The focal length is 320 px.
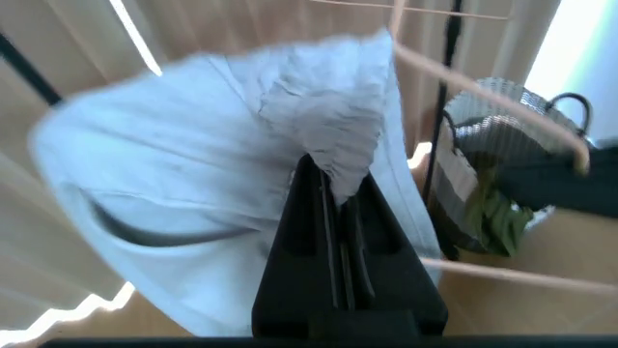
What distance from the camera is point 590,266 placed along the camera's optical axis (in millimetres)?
1028

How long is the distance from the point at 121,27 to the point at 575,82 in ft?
5.05

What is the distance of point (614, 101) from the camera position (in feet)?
3.72

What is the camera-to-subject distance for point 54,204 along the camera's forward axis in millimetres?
864

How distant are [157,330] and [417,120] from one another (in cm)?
125.4

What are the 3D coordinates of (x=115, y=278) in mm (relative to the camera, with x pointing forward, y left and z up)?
(1187, 719, -402)

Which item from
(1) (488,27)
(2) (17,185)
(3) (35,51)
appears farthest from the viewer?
(1) (488,27)

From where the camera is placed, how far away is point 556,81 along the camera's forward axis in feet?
4.18

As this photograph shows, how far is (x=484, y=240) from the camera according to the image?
0.77m

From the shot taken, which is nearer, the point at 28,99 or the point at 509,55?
the point at 28,99

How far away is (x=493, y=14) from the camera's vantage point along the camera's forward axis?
1.03m

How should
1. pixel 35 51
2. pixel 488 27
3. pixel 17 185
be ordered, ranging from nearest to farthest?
pixel 35 51 < pixel 17 185 < pixel 488 27

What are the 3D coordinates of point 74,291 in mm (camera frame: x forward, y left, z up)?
(1143, 842, -435)

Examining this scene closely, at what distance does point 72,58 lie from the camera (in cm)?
66.6

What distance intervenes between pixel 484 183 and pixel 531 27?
2.742ft

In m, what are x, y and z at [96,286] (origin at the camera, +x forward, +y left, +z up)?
(1.173, 0.784, -0.428)

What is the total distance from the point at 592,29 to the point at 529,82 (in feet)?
1.03

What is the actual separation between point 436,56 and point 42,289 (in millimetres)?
1546

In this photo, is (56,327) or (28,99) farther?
(56,327)

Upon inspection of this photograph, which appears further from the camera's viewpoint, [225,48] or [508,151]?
[508,151]

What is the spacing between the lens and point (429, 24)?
3.082ft

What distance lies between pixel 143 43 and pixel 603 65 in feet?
4.82

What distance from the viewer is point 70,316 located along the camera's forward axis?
1231 mm
